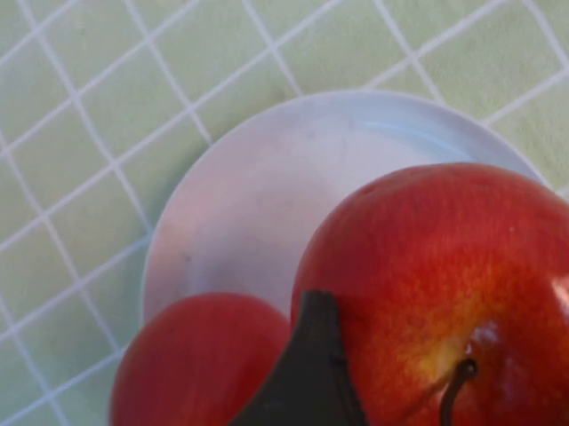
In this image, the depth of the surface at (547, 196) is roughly 4.7 in.
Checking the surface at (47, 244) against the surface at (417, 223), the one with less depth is the surface at (417, 223).
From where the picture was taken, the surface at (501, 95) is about 8.8 in away.
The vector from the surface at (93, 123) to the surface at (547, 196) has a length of 8.7 in.
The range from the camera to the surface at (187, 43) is 10.2 in.
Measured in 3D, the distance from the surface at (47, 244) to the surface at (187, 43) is 5.0 in.
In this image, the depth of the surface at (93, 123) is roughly 10.7 in.
